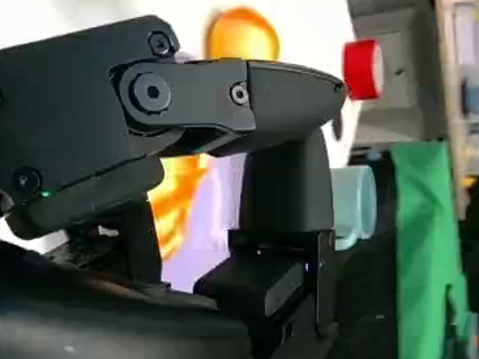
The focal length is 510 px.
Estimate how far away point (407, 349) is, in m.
0.957
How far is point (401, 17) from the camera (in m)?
2.076
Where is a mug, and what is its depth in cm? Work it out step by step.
Pixel: (358, 197)
Edges: (353, 166), (357, 241)
Size in pixels = sqrt((357 - 353)^2 + (241 - 166)^2) = 75 px
Real size ≈ 8.1 cm
Depth = focal length * real size / size in pixels = 510 * 8.1 / 75 = 55.1 cm
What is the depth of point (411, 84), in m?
2.280
